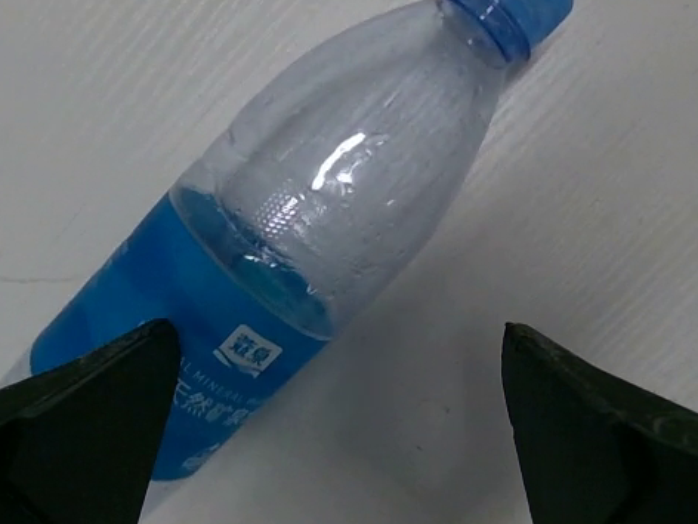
I'd like to know which is nearer the camera: the spot at 49,17 or the spot at 292,329.
1: the spot at 49,17 2: the spot at 292,329
Answer: 2
I'd like to know which is nearer the camera: the spot at 139,403 or the spot at 250,474.
1: the spot at 139,403 2: the spot at 250,474
Answer: 1
What is the direct line distance between the spot at 292,329 and the spot at 573,27?
1: 10 in 2: 20 in 3: 5 in
Answer: 3
